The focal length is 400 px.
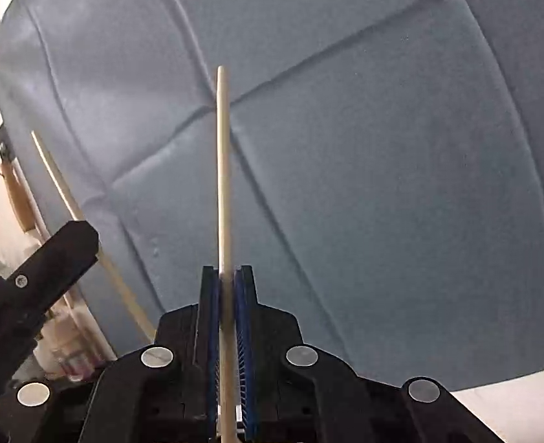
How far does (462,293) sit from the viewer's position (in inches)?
11.02

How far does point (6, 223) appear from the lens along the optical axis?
59.6cm

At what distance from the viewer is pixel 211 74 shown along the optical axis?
31.1 cm

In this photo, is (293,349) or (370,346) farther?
(370,346)

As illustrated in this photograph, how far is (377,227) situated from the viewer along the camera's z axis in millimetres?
294

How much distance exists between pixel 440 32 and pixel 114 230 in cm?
39.9

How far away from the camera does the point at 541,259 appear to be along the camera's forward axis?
0.241 meters

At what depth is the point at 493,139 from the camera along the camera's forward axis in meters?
0.231

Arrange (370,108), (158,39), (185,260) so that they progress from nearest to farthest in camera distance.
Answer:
1. (370,108)
2. (158,39)
3. (185,260)

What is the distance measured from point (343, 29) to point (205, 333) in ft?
0.763

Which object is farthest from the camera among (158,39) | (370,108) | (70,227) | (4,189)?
(4,189)

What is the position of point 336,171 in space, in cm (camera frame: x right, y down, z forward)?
(4.8, -3.6, 29.2)

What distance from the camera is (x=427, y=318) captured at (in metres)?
0.302

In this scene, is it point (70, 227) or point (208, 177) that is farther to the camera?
point (208, 177)

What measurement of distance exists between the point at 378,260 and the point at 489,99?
0.479 feet

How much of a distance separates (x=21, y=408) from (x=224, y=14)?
0.304m

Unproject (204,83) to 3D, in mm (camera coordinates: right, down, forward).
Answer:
(-55, -116, 317)

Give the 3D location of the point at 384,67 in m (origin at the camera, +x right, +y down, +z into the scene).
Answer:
(0.079, -0.102, 0.248)

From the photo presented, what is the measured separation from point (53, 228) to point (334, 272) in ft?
1.382

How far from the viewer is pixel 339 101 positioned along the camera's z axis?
0.272 metres

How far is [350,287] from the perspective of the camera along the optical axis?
1.063 ft

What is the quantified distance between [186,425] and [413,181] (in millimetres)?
238
